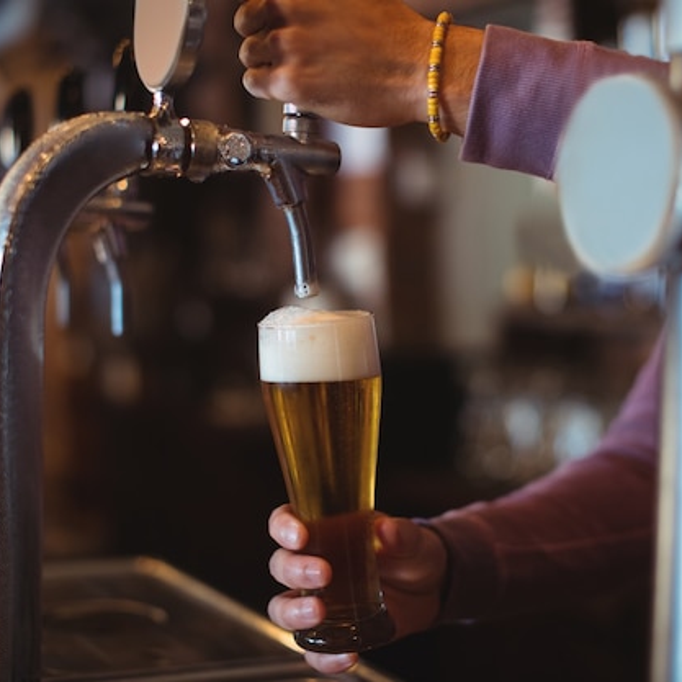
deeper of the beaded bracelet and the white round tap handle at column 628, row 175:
The beaded bracelet
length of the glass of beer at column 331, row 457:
0.21 m
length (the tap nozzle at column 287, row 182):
0.11 m
